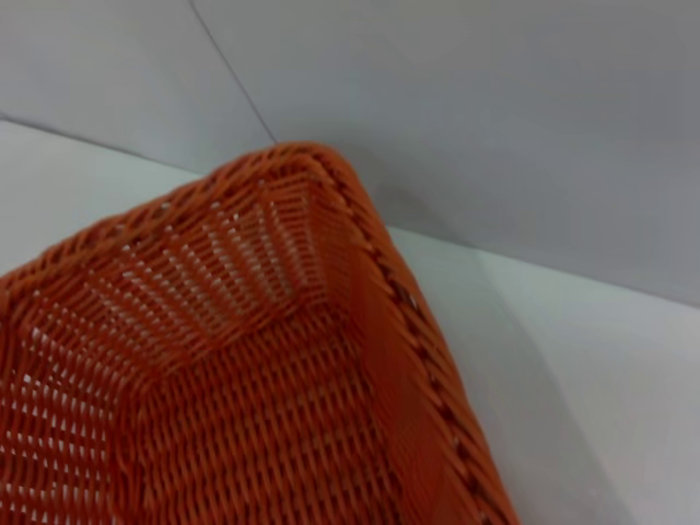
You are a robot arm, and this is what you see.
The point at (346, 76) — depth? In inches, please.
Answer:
~12.2 in
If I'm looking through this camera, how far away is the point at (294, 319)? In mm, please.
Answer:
~401 mm
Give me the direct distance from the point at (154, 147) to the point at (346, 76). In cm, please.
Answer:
~25.8 cm
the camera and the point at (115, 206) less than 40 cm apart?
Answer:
No
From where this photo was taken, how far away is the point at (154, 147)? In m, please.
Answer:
~0.519 m
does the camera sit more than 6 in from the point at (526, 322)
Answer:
Yes
